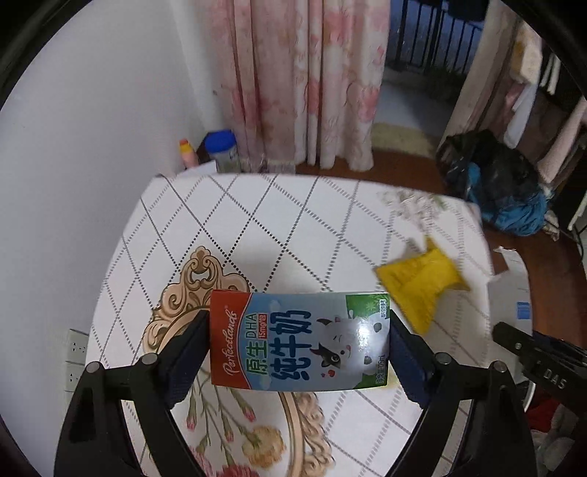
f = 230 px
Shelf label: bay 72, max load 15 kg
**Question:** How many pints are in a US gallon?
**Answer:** 8 pints

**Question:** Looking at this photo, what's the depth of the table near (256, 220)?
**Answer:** 0.274m

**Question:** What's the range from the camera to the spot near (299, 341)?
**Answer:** 0.092m

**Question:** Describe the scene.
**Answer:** A table with a floral-patterned white cover stands in a room with pale walls and patterned curtains. A yellow packet lies on it, and a container with a blue lid is near its far edge. Clothes and fabric hang in the background on the right.

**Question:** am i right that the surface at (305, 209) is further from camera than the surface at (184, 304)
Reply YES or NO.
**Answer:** YES

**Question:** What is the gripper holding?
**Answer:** A red and white object with blue markings

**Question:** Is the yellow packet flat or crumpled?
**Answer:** Crumpled

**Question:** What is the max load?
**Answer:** The max load is 15 kg.

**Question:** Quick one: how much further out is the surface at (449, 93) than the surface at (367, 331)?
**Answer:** 1.368m

